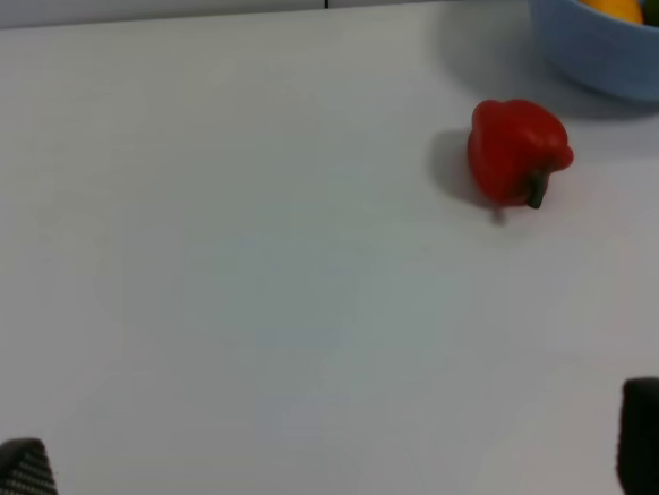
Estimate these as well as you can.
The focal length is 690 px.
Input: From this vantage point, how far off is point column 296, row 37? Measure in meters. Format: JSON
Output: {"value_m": 0.649}
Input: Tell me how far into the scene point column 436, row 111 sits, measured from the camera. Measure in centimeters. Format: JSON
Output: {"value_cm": 57.3}
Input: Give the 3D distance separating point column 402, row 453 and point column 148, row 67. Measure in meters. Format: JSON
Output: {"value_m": 0.414}
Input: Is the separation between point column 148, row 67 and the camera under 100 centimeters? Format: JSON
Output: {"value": true}
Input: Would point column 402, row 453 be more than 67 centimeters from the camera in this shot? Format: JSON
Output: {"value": false}
